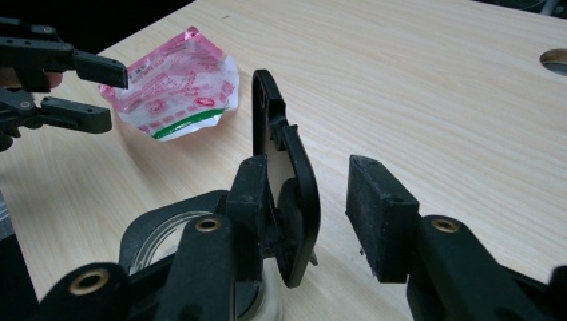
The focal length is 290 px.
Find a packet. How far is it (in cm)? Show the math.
Pixel: (175, 99)
Opposite edges: (129, 123), (230, 57)
Span in pixels = √((230 − 129)² + (123 − 57)²) = 121 px
Real span ≈ 14.5 cm
Depth = focal length × real span / span in pixels = 290 × 14.5 / 121 = 34.8 cm
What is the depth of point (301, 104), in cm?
32.5
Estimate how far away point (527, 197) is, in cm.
22.6
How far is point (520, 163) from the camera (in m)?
0.243
